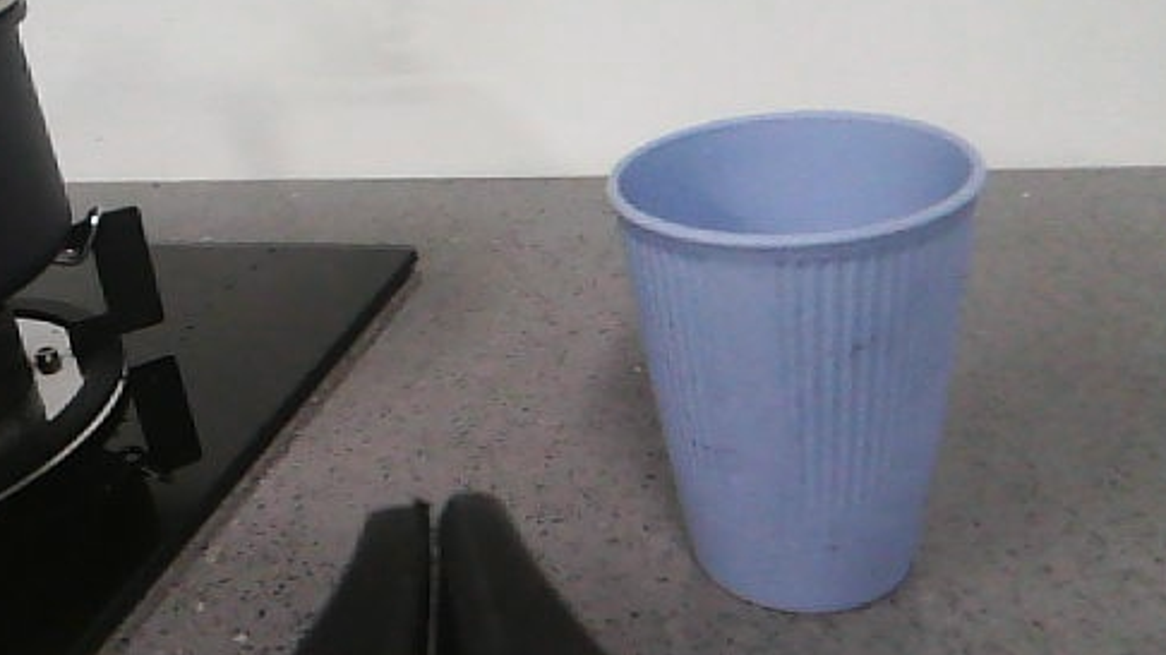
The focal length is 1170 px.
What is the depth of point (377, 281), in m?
0.488
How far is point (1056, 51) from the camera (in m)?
0.515
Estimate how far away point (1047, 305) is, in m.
0.407
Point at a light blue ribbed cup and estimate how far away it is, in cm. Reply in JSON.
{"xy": [800, 243], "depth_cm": 23.2}
